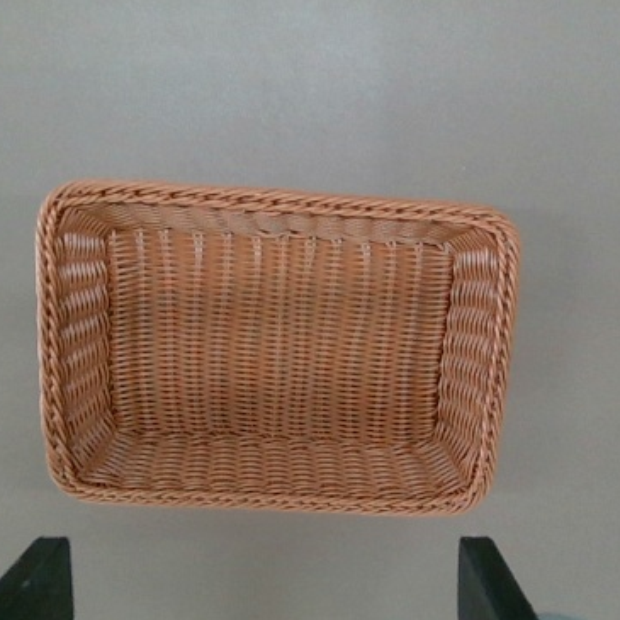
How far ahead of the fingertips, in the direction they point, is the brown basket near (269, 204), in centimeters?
30.4 centimeters
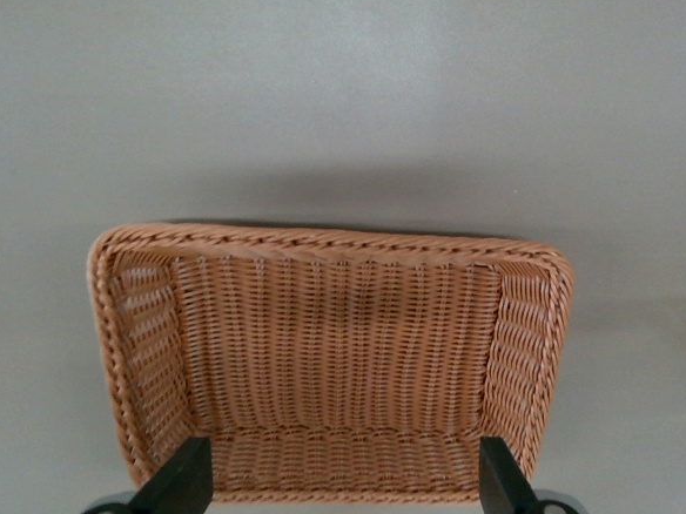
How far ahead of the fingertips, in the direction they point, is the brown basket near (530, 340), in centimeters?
20.4 centimeters
